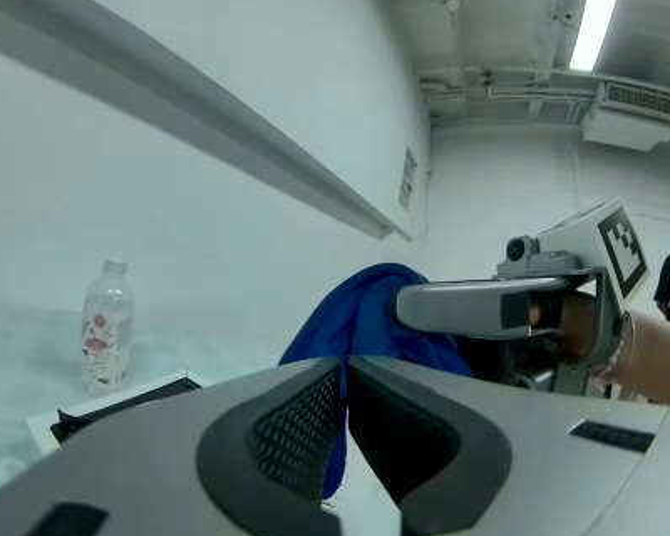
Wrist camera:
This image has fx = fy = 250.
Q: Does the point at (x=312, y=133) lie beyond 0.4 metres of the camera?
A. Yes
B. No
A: A
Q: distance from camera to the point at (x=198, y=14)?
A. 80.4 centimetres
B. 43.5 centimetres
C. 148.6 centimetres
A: B
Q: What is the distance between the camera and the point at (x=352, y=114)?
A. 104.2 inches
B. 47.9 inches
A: B
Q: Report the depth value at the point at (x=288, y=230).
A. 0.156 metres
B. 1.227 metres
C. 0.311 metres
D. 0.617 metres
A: B
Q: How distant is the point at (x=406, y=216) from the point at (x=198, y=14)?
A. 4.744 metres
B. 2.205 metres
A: B
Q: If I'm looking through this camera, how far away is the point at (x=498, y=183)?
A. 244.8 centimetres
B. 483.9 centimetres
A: A
